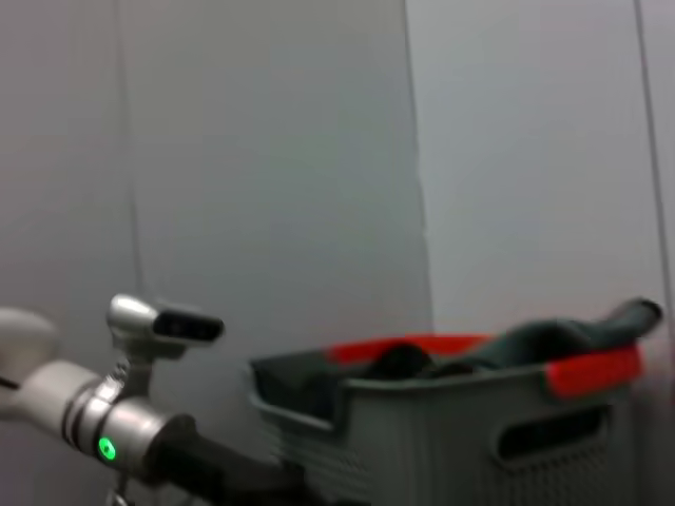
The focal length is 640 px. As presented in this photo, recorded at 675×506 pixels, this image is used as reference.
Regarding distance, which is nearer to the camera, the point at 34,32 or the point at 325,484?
the point at 325,484

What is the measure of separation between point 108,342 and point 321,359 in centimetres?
24.8

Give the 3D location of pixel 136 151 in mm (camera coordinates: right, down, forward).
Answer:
(-243, -121, 749)

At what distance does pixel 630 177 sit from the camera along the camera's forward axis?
61.1 cm

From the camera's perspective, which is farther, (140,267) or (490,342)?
(140,267)

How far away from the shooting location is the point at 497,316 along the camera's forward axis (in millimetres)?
794

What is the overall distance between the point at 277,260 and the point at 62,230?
25.5cm

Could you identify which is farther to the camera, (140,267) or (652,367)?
(140,267)

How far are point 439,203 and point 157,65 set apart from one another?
0.406 metres

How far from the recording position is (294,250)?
83.8 centimetres

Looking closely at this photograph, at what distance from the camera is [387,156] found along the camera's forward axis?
90.1cm

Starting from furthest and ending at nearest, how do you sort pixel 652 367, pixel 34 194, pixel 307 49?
1. pixel 307 49
2. pixel 34 194
3. pixel 652 367

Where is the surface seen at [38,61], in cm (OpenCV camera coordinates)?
(-33.4, -21.1, 70.4)

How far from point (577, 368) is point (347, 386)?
0.169 metres

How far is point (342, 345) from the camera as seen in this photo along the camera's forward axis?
32.30 inches

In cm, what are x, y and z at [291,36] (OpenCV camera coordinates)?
(-6.9, -28.4, 83.5)

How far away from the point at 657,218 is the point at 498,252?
0.228 metres

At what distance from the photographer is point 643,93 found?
0.598 m

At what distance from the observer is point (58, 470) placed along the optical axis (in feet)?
2.288

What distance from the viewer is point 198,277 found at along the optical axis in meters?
0.781

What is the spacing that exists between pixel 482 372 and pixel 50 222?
0.502m

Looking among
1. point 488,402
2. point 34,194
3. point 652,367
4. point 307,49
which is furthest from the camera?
point 307,49

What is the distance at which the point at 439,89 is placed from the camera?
0.857m
